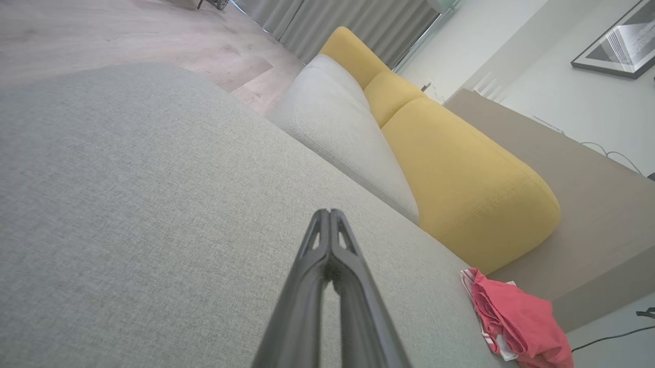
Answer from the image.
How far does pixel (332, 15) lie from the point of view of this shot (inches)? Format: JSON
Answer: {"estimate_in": 124.9}
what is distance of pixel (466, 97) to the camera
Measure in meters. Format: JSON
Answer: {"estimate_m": 1.674}
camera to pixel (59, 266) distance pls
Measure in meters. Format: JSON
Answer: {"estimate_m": 0.145}
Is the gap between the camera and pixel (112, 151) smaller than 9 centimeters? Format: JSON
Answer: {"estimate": false}
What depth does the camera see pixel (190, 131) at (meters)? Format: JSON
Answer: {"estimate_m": 0.303}
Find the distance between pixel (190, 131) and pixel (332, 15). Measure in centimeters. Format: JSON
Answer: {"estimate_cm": 352.4}
